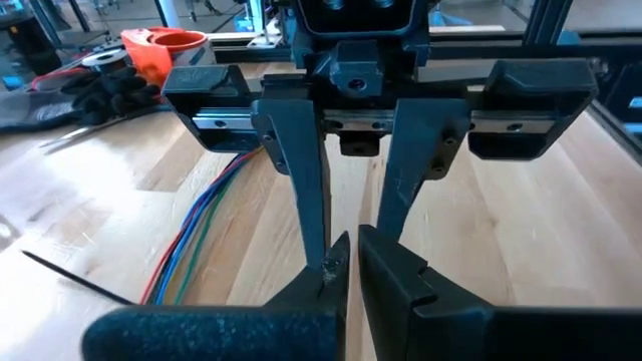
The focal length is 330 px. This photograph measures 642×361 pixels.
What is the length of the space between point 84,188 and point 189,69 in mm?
239

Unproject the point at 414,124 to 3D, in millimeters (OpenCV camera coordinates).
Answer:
(36, -23, 127)

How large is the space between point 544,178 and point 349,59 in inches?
9.21

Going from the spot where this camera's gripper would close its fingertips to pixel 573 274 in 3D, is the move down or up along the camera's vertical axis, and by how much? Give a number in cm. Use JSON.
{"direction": "down", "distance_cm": 3.9}

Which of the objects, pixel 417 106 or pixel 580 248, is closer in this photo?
pixel 417 106

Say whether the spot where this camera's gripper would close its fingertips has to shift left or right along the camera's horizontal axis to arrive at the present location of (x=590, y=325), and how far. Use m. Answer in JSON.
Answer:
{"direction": "right", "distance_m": 0.019}

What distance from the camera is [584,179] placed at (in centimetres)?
27.3

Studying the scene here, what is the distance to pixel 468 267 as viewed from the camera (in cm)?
21.5

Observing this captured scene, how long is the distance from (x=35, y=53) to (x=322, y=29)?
430.8 cm

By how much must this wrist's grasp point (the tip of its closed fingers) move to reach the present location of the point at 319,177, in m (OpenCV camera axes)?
(-0.012, -0.021, 0.021)

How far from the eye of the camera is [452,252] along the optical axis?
22.5 centimetres

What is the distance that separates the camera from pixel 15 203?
300mm

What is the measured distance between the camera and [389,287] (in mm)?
70

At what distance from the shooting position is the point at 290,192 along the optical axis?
0.285 m

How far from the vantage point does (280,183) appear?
296mm

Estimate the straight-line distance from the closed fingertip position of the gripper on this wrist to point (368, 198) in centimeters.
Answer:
16.6

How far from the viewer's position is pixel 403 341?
6.3 centimetres

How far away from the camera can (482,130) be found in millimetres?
149

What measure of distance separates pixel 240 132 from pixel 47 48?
430.0cm

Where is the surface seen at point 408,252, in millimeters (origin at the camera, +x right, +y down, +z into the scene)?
(22, 18, 83)

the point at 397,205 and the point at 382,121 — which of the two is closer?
the point at 397,205

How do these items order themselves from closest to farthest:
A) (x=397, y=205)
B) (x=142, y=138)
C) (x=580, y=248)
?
(x=397, y=205), (x=580, y=248), (x=142, y=138)

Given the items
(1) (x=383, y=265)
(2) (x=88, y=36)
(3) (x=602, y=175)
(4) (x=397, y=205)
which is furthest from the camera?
(2) (x=88, y=36)

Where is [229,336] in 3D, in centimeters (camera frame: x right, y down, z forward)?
(-1.0, 1.6, 3.5)

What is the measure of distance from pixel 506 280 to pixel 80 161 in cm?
41.2

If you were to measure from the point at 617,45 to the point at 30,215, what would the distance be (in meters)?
0.724

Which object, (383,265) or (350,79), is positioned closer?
(383,265)
